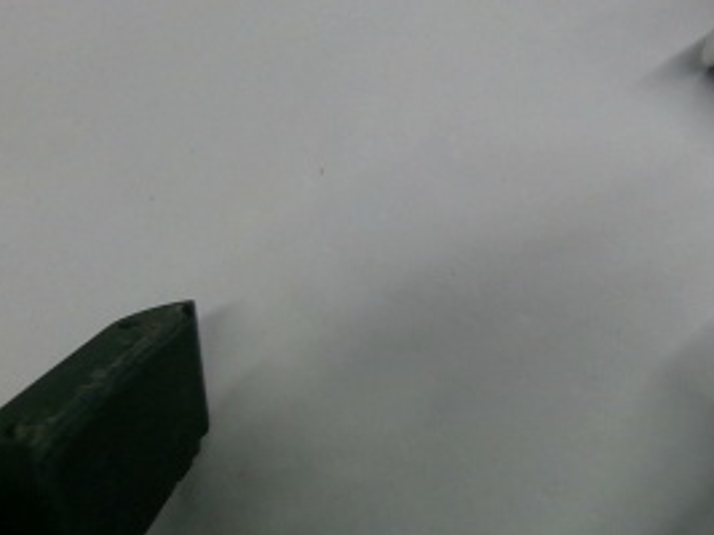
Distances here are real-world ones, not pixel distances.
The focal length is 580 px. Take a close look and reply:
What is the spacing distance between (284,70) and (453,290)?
6.9 cm

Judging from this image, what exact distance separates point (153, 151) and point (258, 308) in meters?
0.05

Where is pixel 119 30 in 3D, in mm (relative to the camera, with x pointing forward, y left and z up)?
(153, 59, 59)

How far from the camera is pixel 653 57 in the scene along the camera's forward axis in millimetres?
132

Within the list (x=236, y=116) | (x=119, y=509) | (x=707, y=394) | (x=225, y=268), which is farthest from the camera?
(x=236, y=116)

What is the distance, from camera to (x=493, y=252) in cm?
11.2

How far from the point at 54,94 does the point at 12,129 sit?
0.01 metres

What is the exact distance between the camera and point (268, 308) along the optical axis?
112 millimetres

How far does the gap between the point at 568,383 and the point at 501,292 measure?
21 mm

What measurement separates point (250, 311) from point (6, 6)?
0.380 ft

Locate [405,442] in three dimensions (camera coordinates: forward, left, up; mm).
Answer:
(87, -7, -27)

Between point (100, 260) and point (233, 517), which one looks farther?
point (100, 260)

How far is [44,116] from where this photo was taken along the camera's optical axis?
142mm

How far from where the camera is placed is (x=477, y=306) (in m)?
0.11

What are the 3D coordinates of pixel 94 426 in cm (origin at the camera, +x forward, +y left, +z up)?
(6.4, 2.8, -1.7)

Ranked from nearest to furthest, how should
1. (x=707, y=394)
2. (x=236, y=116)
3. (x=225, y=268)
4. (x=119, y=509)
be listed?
(x=119, y=509) < (x=707, y=394) < (x=225, y=268) < (x=236, y=116)

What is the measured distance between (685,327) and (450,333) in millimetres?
42

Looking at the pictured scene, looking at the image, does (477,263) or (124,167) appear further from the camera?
(124,167)

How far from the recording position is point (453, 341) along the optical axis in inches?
4.11

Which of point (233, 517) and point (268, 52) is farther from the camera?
point (268, 52)

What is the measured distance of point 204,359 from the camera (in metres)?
0.10

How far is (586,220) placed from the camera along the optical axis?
0.11 metres

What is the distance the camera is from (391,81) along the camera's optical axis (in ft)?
0.45
